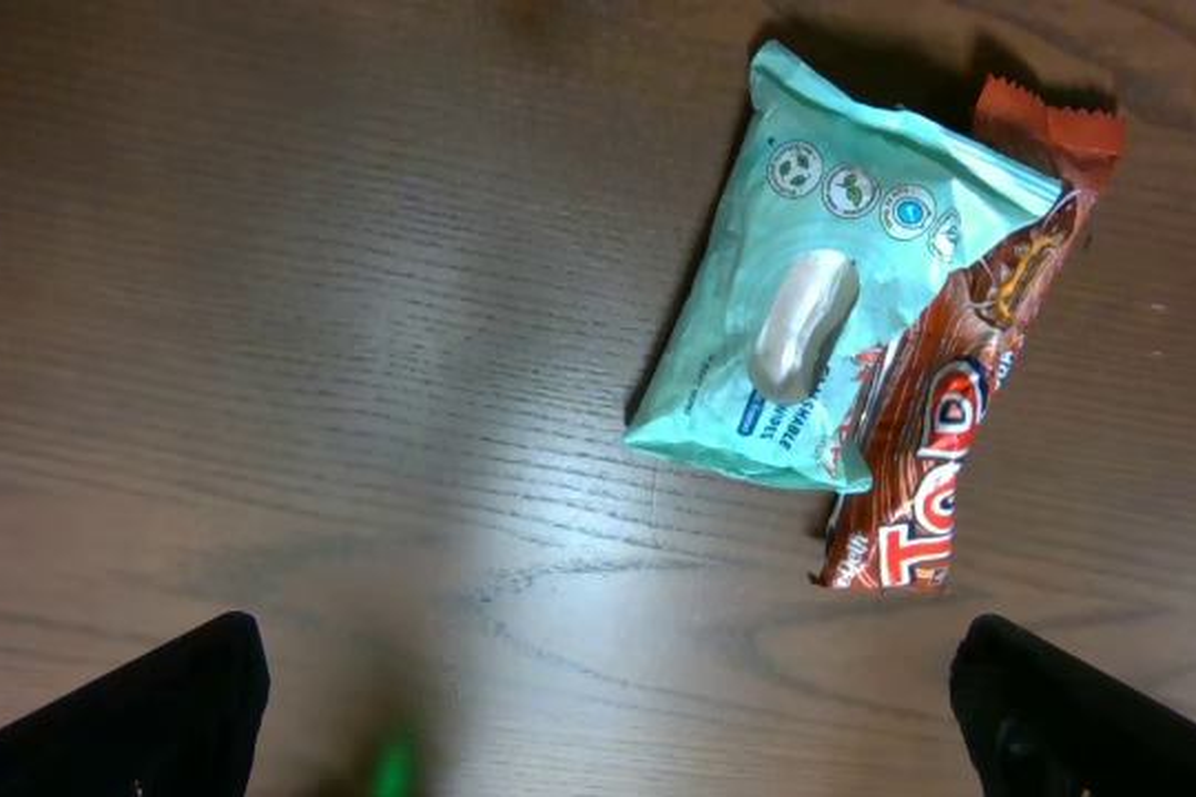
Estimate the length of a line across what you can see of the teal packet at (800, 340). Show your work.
Actual span ≈ 11.3 cm
Edge pixels: (734, 475), (912, 113)
Span in the image = √((912 − 734)² + (475 − 113)²) = 403 px
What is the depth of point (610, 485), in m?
0.263
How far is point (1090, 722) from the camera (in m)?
0.069
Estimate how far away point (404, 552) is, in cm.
27.5
